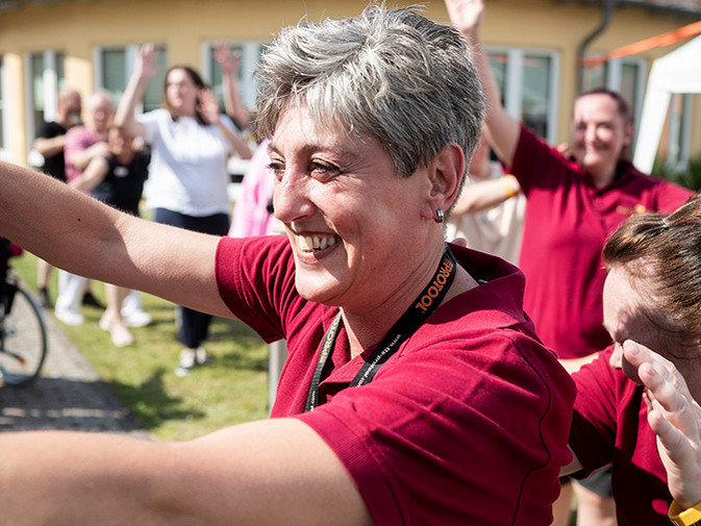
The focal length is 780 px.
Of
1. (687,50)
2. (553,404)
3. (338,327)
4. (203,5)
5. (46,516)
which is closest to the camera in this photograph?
(46,516)

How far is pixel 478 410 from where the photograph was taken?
1.13m

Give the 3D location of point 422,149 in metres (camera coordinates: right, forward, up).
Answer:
(0.12, 1.36, 0.20)

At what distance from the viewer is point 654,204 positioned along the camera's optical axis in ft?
11.5

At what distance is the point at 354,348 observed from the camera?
158 centimetres

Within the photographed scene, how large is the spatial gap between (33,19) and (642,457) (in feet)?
56.9

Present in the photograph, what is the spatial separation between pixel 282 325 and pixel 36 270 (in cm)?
953

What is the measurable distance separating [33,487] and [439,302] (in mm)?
802

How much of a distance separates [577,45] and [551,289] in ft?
42.5

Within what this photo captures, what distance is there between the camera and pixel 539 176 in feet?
11.6

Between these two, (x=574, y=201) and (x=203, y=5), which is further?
(x=203, y=5)

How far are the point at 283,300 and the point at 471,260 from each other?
44 cm

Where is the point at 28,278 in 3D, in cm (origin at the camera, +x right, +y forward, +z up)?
(-407, 991, -20)

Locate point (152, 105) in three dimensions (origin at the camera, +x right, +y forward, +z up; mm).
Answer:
(-3794, 15021, 3014)

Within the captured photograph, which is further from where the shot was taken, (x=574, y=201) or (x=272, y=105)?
(x=574, y=201)

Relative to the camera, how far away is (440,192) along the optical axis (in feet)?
4.82

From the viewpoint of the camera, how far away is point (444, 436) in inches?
43.6

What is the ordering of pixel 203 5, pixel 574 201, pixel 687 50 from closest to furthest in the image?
pixel 574 201 < pixel 687 50 < pixel 203 5

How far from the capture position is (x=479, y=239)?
442 cm

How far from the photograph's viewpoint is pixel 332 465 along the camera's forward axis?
1.04 m

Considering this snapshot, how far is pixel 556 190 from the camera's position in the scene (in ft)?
11.5

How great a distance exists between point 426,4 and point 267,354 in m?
5.20

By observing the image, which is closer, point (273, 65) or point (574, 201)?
point (273, 65)
